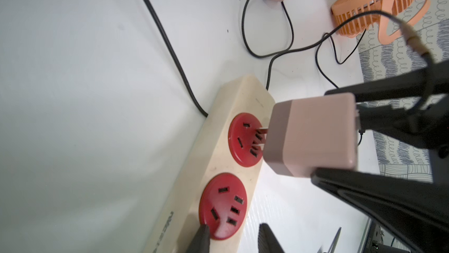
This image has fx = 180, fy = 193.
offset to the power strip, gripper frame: Right by 0.006 m / up by 0.054 m / forward by 0.062 m.
